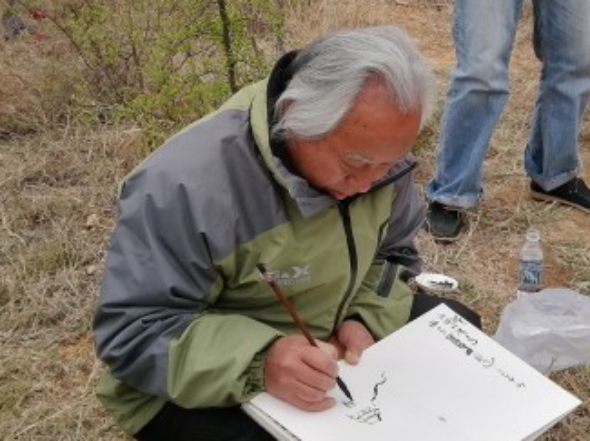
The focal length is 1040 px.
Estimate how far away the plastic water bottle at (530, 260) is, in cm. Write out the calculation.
Edges: (530, 229), (530, 292)
Physical size ≈ 17.2 cm
Size in pixels = 292 − 229 = 63 px
Depth = focal length × physical size / size in pixels = 1040 × 17.2 / 63 = 283.9 cm
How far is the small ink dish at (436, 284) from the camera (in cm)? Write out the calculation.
Edges: (412, 282), (460, 287)
Physical size ≈ 13.4 cm
Size in pixels = √((460 − 412)² + (287 − 282)²) = 48 px
Depth = focal length × physical size / size in pixels = 1040 × 13.4 / 48 = 290.3 cm
